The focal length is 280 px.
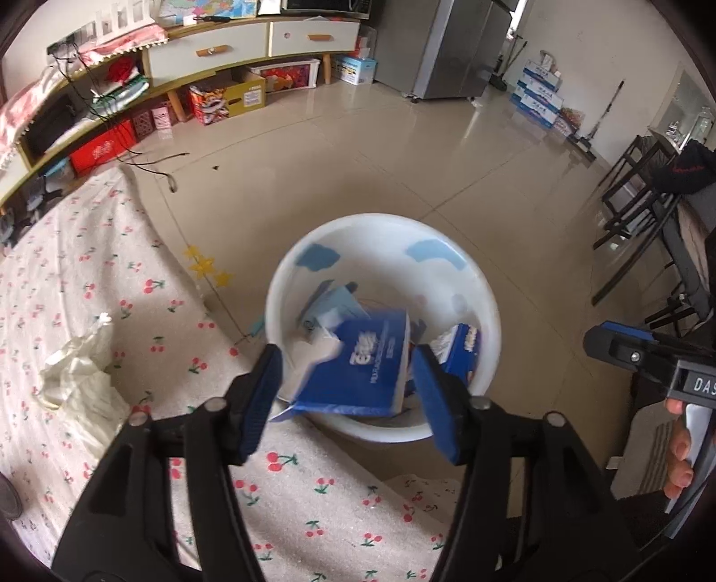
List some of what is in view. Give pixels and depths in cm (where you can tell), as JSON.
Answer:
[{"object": "tiled floor", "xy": [403, 157], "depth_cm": 86.1}, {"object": "blue tissue pack", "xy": [358, 363]}, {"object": "cherry-print cloth", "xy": [90, 287]}, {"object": "crumpled white plastic bag", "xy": [81, 372]}, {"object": "white bucket", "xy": [486, 309], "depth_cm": 21.5}]

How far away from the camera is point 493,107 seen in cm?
156.2

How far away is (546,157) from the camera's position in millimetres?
1269

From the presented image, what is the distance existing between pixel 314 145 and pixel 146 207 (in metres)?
0.56

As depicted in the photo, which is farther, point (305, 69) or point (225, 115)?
point (305, 69)

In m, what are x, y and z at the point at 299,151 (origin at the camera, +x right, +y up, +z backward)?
(-0.146, 0.405, -0.786)

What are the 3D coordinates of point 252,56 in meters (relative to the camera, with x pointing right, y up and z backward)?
(-0.372, 0.890, -0.767)

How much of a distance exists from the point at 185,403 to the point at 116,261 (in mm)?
138

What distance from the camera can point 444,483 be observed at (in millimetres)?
264

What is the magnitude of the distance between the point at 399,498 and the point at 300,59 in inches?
57.04

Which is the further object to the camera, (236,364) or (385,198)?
(385,198)

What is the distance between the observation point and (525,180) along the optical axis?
986mm

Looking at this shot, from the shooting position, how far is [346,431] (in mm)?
153

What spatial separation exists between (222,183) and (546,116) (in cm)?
275.8

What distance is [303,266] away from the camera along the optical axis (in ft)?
0.73

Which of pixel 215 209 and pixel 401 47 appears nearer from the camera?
pixel 215 209

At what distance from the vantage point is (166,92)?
659mm

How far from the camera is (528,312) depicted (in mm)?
611
